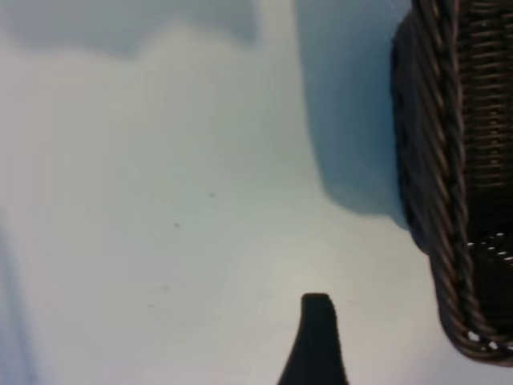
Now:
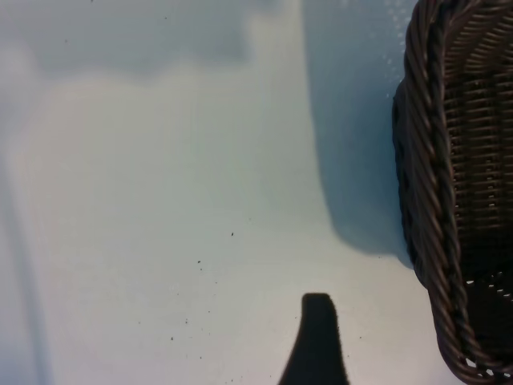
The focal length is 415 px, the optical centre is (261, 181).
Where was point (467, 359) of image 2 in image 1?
[470, 332]
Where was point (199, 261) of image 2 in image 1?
[177, 227]
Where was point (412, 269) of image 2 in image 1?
[407, 230]
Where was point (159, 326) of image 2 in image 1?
[135, 297]
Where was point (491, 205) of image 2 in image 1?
[495, 162]
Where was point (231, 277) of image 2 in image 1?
[213, 243]
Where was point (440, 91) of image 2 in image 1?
[452, 29]
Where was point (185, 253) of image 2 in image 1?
[161, 219]
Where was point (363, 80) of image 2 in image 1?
[359, 21]
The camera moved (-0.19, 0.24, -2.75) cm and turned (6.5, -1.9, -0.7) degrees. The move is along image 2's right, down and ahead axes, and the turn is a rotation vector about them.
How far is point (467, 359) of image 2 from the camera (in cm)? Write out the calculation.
Match in image 1: (470, 332)
Lens distortion: small
Without the rotation = (470, 332) rotated by (-6.5, 1.9, 0.7) degrees = (497, 394)
Shift in y = 394 − 359 = 35 px
Pixels from centre = 394 − 181 = 213 px
Depth = (focal length × move down − pixels from centre × move ahead) / shift = (415 × 0.24 − 213 × (-2.75)) / 35 = (99.6 − (-585.75)) / 35 = 685.35 / 35 = 19.6 cm
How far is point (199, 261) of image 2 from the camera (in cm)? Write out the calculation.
Match in image 1: (177, 227)
Lens distortion: small
Without the rotation = (177, 227) rotated by (-6.5, 1.9, 0.7) degrees = (189, 274)
Shift in y = 274 − 261 = 13 px
Pixels from centre = 274 − 181 = 93 px
Depth = (focal length × move down − pixels from centre × move ahead) / shift = (415 × 0.24 − 93 × (-2.75)) / 13 = (99.6 − (-255.75)) / 13 = 355.35 / 13 = 27.3 cm
